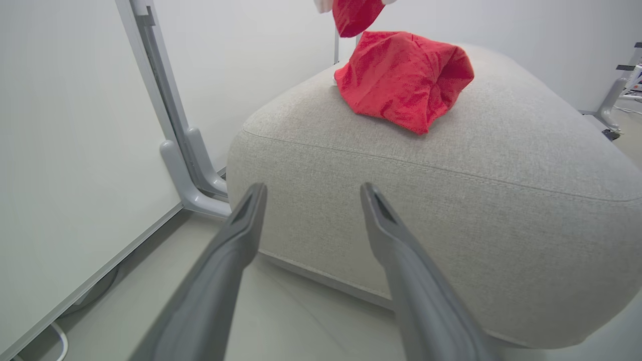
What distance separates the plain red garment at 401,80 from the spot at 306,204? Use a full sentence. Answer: From the plain red garment at 401,80 to the spot at 306,204 it is 194 millimetres.
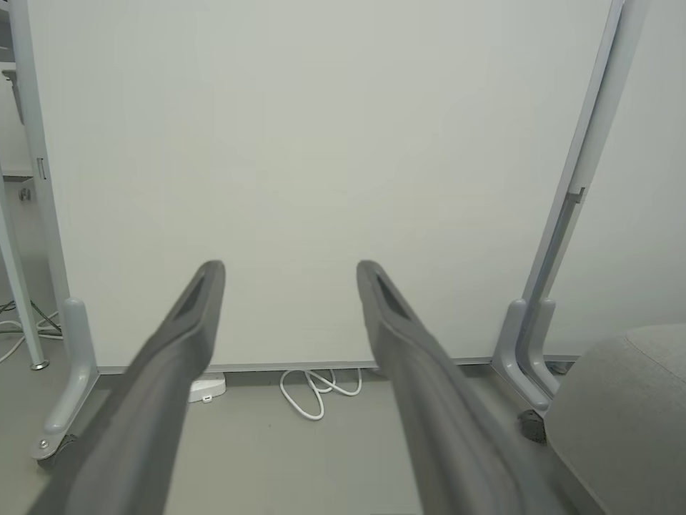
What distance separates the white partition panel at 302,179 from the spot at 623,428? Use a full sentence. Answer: From the white partition panel at 302,179 to the spot at 623,428 it is 604 millimetres.
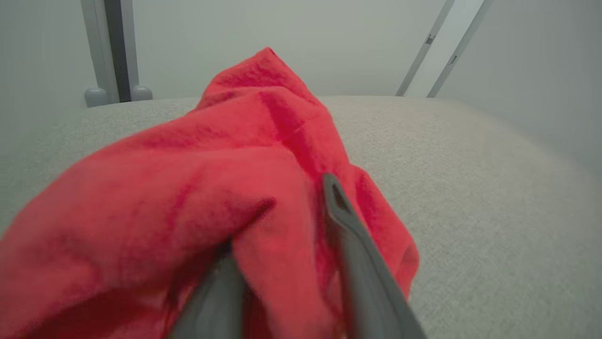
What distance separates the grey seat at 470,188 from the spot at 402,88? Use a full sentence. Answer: From the grey seat at 470,188 to the spot at 402,88 it is 1020 millimetres.
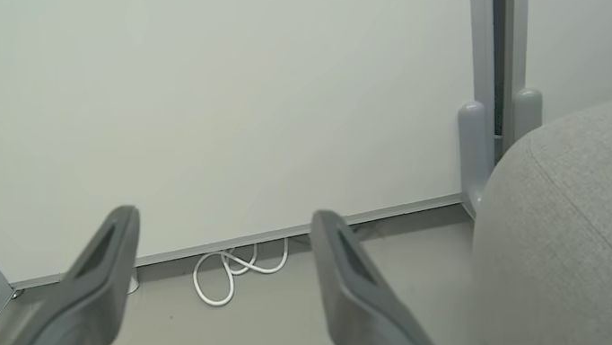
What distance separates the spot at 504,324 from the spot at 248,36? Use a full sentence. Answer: From the spot at 504,324 to the spot at 248,36 it is 477 millimetres.
